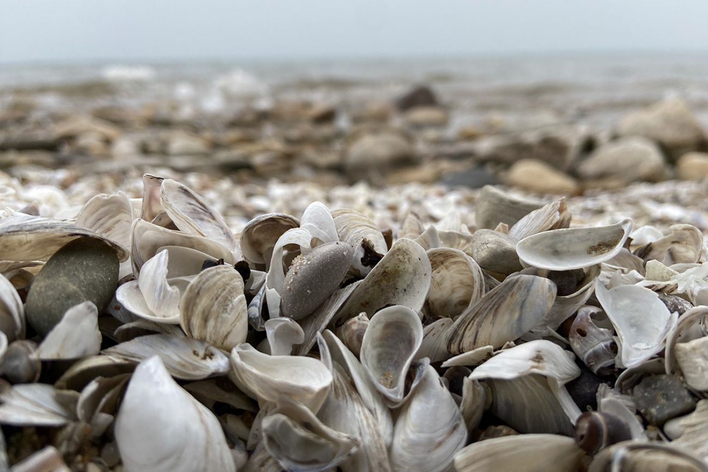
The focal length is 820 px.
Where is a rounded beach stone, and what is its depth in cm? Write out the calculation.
Position in the image: (72, 281)
Edges: (27, 319), (113, 248)
Size in pixels = √((113 − 27)² + (319 − 248)²) = 112 px
True size ≈ 1.9 cm
Distance from the camera = focal length × true size / size in pixels = 820 × 1.9 / 112 = 13.9 cm
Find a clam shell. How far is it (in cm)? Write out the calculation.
Position in the image: (174, 355)
Edges: (104, 349), (227, 363)
Size in pixels = √((227 − 104)² + (363 − 349)²) = 124 px
True size ≈ 2.1 cm
Distance from the camera = focal length × true size / size in pixels = 820 × 2.1 / 124 = 13.9 cm
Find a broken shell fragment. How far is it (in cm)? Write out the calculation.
Position in the image: (573, 247)
Edges: (519, 255), (628, 236)
Size in pixels = √((628 − 519)² + (255 − 236)²) = 111 px
True size ≈ 2.2 cm
Distance from the camera = focal length × true size / size in pixels = 820 × 2.2 / 111 = 16.3 cm
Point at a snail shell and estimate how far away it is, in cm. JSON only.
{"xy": [599, 431], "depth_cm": 12.9}
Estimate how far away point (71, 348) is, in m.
0.133
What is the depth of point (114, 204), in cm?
16.7
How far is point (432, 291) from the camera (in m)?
0.165
